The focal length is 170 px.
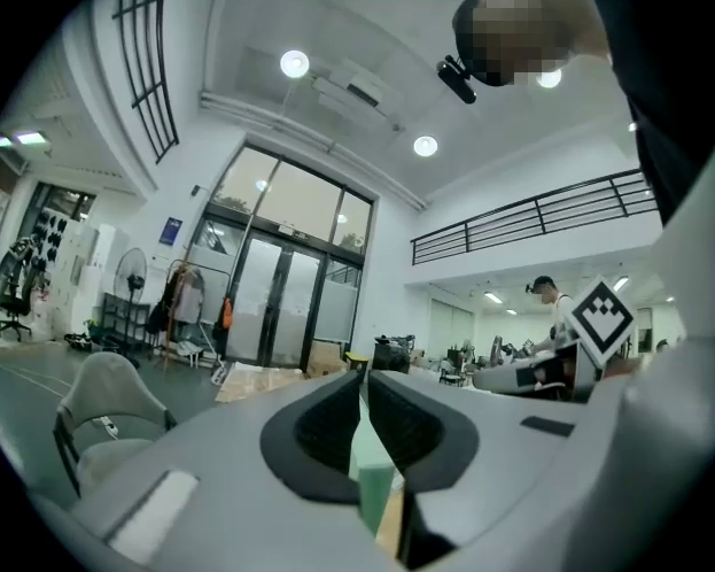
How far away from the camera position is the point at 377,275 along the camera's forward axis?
3.869 meters

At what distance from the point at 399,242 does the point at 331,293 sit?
7.275 feet

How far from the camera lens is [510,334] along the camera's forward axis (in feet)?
16.855

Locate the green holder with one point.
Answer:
(375, 500)

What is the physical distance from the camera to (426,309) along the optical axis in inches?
181.74

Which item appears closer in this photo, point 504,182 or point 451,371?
point 504,182

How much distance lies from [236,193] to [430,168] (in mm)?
4578

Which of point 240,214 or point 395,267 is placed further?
point 395,267

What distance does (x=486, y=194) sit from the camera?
116.31 inches

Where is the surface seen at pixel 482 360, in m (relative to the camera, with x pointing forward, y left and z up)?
(5.575, -4.858, -2.883)

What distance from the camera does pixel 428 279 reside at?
12.074 ft

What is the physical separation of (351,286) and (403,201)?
2912 millimetres

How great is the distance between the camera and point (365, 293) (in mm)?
3658

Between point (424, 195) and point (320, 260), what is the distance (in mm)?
3406

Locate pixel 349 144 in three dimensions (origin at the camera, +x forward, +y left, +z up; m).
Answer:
(3.616, 0.205, 3.531)

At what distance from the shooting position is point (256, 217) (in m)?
2.832

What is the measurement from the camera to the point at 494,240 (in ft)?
8.794
